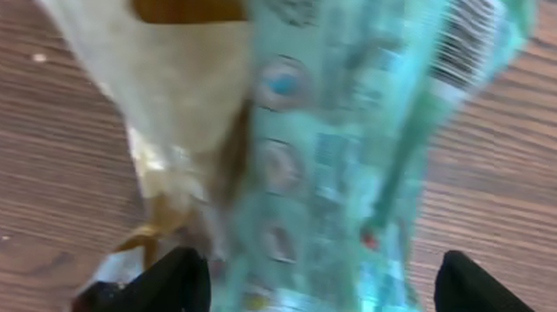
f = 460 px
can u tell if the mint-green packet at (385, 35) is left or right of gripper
right
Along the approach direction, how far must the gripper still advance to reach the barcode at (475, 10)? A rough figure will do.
4 cm
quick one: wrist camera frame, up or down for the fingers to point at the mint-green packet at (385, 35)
up
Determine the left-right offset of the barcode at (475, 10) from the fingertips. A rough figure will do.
4 cm right
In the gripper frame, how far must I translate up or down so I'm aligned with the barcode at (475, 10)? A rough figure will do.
5 cm up
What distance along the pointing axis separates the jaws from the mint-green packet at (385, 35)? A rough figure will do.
3 cm
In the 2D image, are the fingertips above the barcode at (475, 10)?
no
